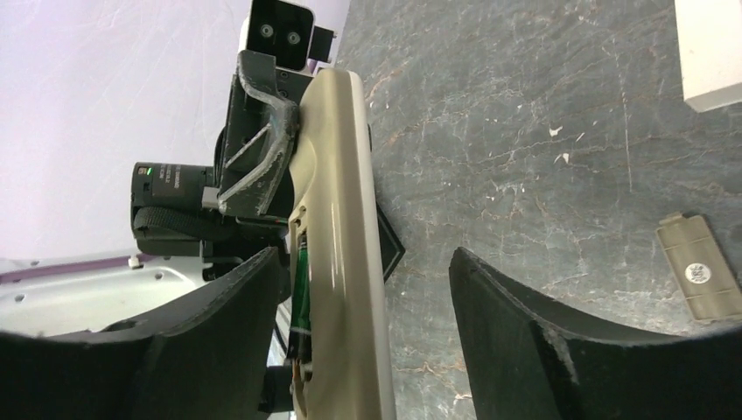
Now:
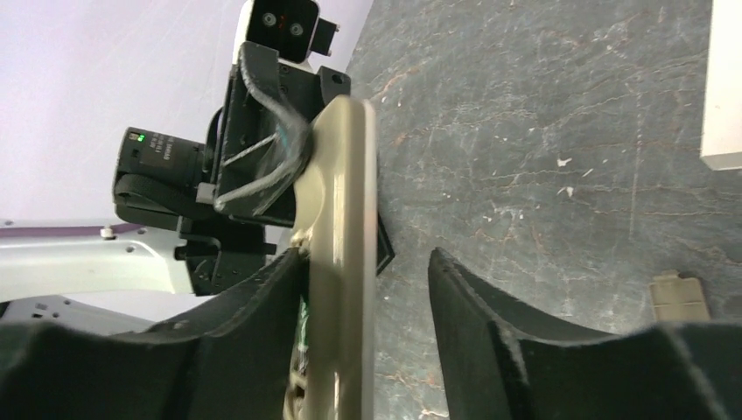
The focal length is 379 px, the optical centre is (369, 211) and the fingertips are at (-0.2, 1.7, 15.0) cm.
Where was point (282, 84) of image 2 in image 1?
[282, 88]
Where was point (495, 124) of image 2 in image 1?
[484, 108]
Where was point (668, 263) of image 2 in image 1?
[671, 206]
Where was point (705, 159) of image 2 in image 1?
[689, 102]
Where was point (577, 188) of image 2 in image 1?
[573, 153]
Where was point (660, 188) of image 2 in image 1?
[651, 138]
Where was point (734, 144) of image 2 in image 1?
[714, 83]
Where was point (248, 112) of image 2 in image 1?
[248, 116]
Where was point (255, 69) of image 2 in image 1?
[251, 73]
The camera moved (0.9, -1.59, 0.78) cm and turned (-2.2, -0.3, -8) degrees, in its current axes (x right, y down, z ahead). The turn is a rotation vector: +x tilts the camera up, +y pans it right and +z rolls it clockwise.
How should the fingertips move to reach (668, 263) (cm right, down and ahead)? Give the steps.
In image 1: (671, 206)
Lens distortion: small
Corrected for the turn = (671, 206) rotated by (2.2, 0.3, 8) degrees = (673, 234)
Disparity in y = 234 − 263 = -29 px
Pixels from centre = 234 − 211 = 23 px
Depth = (focal length × move down − pixels from centre × move ahead) / disparity = (379 × (-1.59) − 23 × 0.78) / (-29) = (-602.61 − 17.94) / (-29) = -620.55 / (-29) = 21.4 cm
Right of the camera ≈ 17.1 cm
Down from the camera ≈ 3.0 cm
From the fingertips = (right, down, depth) − fingertips = (17.1, 3.0, 21.4) − (-0.2, 1.7, 15.0) = (17.3, 1.3, 6.4) cm
Between the fingers? no
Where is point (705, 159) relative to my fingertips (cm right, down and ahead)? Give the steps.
In image 1: (689, 102)
Lens distortion: small
Corrected for the turn = (689, 102) rotated by (2.2, 0.3, 8) degrees = (709, 132)
Disparity in y = 132 − 159 = -27 px
Pixels from centre = 132 − 211 = -79 px
Depth = (focal length × move down − pixels from centre × move ahead) / disparity = (379 × (-1.59) − (-79) × 0.78) / (-27) = (-602.61 − (-61.62)) / (-27) = -540.99 / (-27) = 20.0 cm
Right of the camera ≈ 18.0 cm
Down from the camera ≈ -2.8 cm
From the fingertips = (right, down, depth) − fingertips = (18.0, -2.8, 20.0) − (-0.2, 1.7, 15.0) = (18.2, -4.5, 5.0) cm
Between the fingers? no
